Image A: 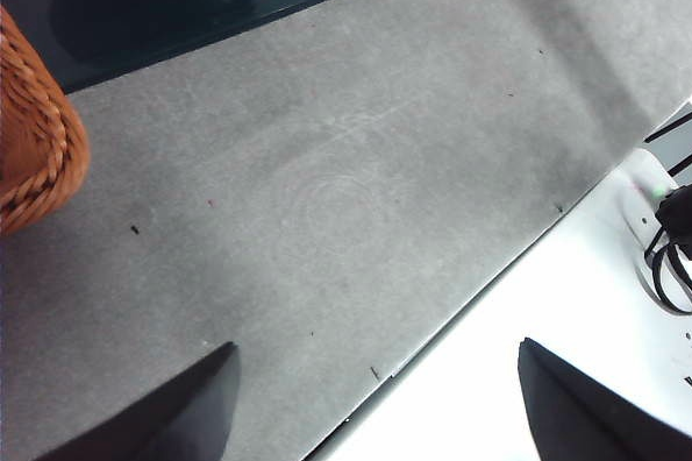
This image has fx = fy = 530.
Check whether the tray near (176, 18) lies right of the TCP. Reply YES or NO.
NO.
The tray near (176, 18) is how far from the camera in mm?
It's roughly 333 mm from the lens.
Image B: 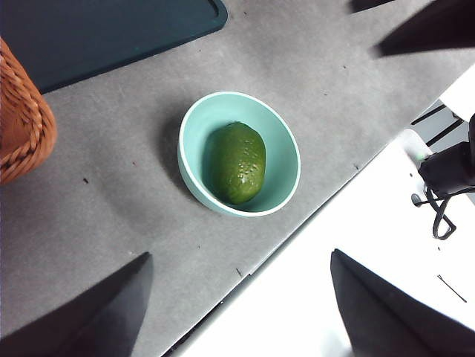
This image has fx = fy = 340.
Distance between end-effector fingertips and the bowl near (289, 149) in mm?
Close to 222 mm.
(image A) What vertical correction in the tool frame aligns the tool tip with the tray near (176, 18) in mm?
A correction of 78 mm up.
